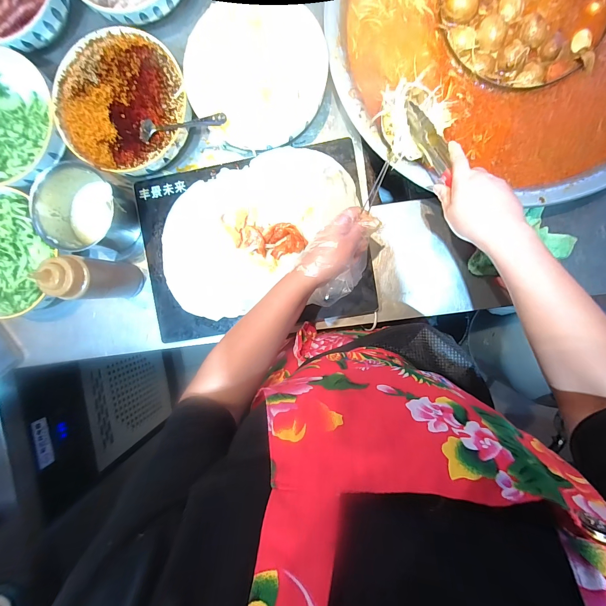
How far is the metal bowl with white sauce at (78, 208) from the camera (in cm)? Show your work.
Edge pixels: (29, 207), (136, 207)
True size ≈ 19.3 cm
Size in pixels = 136 - 29 = 107 px
Focal length ≈ 300 px
Distance = focal length * true size / size in pixels = 300 * 19.3 / 107 = 54.1 cm
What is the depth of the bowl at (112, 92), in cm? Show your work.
Edge pixels: (124, 26), (124, 175)
True size ≈ 25.9 cm
Size in pixels = 175 - 26 = 149 px
Distance = focal length * true size / size in pixels = 300 * 25.9 / 149 = 52.1 cm
